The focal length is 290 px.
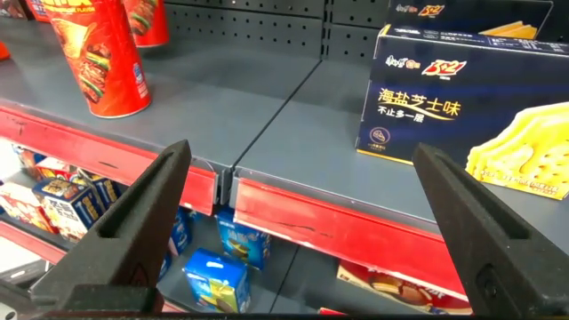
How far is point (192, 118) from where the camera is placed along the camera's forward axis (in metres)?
0.327

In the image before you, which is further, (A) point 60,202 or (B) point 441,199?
(A) point 60,202

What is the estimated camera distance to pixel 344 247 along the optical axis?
0.233m

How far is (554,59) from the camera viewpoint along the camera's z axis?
17.7cm

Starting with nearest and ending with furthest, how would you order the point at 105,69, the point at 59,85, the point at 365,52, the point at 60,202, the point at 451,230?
the point at 451,230
the point at 105,69
the point at 59,85
the point at 365,52
the point at 60,202

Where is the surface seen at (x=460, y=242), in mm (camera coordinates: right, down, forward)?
(54, 25, 88)

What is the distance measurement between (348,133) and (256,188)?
0.386 ft

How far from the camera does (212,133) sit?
0.992ft

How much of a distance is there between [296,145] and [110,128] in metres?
0.202

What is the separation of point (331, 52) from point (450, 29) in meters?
0.177

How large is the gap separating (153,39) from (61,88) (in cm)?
14.3

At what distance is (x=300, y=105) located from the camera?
0.353m

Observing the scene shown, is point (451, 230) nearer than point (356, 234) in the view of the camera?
Yes

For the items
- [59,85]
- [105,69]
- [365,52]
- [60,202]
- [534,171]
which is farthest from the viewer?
[60,202]

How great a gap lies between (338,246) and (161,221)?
0.574 feet

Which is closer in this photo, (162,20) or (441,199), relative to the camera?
(441,199)

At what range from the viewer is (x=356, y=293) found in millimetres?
599

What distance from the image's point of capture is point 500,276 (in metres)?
0.071

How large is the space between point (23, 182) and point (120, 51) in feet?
1.843

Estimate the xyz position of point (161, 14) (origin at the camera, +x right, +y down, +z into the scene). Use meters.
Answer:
(-0.185, -0.221, 0.436)

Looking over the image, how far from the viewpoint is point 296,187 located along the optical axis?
24.1 cm

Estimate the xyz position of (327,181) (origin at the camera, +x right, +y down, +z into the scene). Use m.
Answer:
(0.037, 0.018, 0.244)

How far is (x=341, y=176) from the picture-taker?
0.249 metres
